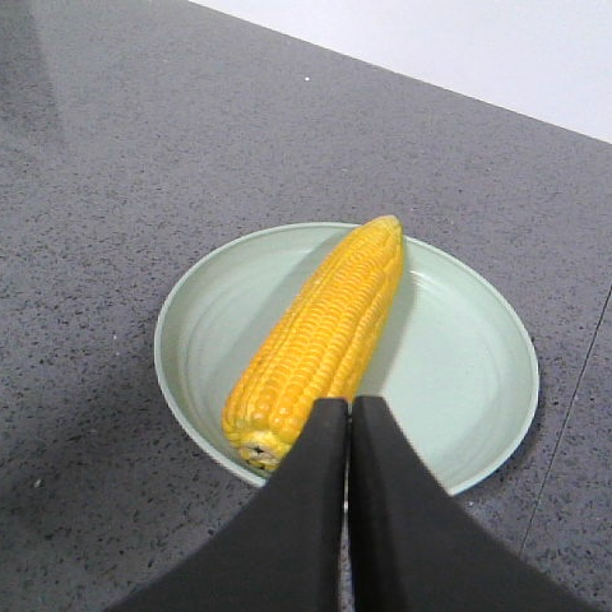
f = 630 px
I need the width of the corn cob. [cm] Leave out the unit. 4.8
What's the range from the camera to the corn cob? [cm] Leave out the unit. 29.5
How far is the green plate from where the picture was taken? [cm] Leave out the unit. 32.7
